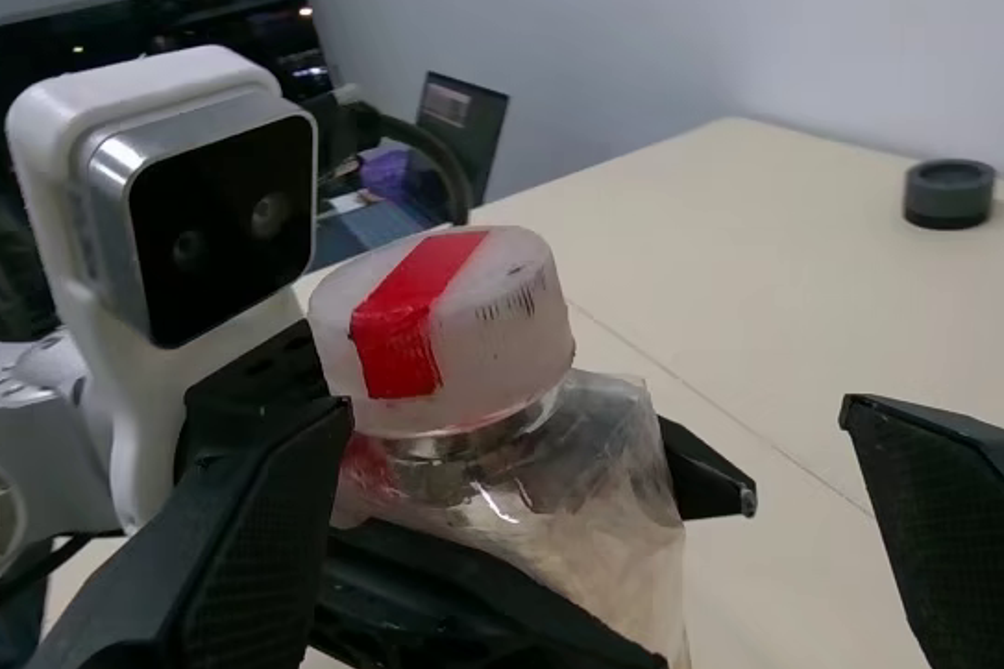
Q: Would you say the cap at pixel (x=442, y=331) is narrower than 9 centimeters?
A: Yes.
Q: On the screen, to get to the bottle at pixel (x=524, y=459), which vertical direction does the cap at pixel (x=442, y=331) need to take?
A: Down.
